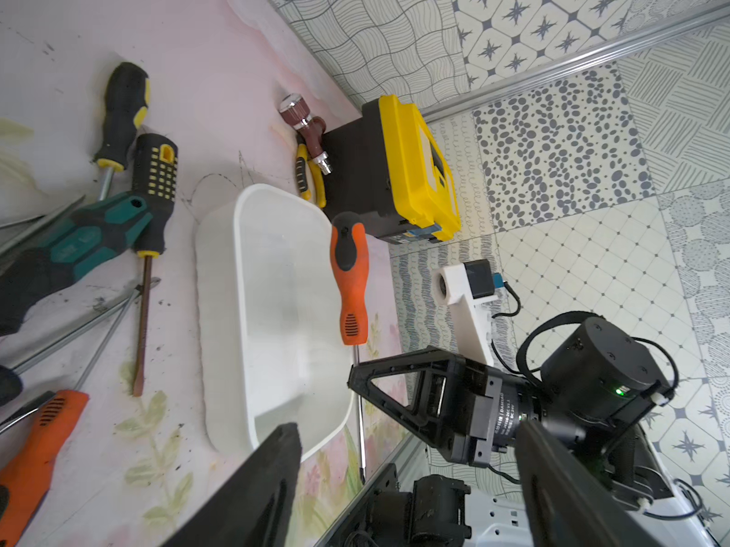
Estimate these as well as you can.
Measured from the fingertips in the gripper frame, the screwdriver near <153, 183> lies 19.8 cm left, 3.4 cm up and 17.9 cm forward.
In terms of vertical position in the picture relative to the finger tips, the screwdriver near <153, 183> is further up.
